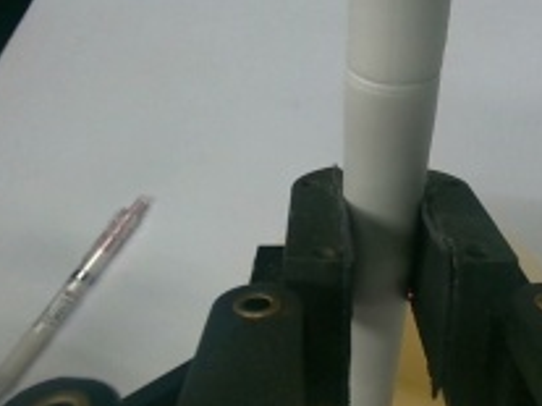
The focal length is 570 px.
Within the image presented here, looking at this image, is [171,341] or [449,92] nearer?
[449,92]

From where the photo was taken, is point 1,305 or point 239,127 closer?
point 239,127

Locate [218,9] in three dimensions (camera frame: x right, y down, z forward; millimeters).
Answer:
(-36, -136, 398)

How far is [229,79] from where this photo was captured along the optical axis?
0.36m

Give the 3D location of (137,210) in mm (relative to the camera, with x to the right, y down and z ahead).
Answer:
(-78, 4, 349)

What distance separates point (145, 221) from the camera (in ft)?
1.15

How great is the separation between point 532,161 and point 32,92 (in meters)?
0.39

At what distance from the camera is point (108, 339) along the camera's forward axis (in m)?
0.33

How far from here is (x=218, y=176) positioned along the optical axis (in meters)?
0.33

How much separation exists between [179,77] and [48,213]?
126mm

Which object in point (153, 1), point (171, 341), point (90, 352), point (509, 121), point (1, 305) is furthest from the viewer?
point (153, 1)

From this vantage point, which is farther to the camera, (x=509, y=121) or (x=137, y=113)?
(x=137, y=113)

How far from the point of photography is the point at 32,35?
507 mm

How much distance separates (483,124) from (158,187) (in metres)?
0.20

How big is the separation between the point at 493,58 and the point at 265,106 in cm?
13.2

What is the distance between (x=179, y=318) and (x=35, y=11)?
1.162 feet

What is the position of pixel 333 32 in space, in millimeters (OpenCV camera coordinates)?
(38, -102, 335)

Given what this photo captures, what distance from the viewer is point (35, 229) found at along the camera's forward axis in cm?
39.7

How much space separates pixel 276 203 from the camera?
12.03 inches

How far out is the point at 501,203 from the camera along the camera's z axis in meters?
0.24

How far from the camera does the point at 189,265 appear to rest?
0.32m

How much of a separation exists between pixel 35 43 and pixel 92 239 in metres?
0.23

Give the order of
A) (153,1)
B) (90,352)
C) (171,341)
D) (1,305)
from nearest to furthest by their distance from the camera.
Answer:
(171,341) < (90,352) < (1,305) < (153,1)
